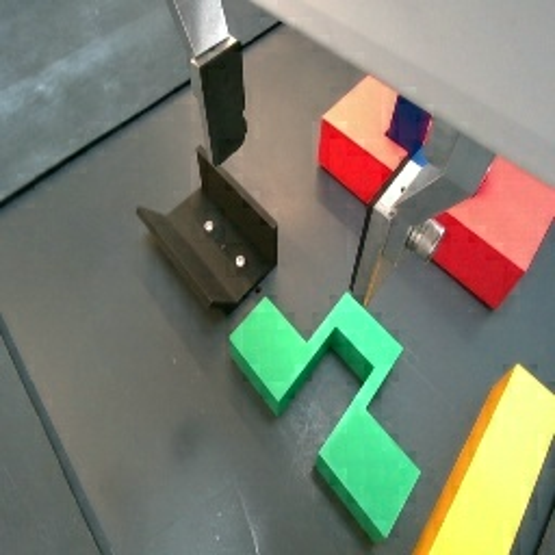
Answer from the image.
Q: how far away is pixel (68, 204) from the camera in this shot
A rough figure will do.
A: The depth is 15 in.
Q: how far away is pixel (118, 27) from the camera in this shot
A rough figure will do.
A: The depth is 18 in.
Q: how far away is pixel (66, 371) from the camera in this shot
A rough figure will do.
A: The depth is 12 in.
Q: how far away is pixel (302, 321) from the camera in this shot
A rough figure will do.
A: The depth is 13 in.
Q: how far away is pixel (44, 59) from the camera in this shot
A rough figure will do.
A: The depth is 16 in.
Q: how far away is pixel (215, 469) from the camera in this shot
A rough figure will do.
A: The depth is 11 in.
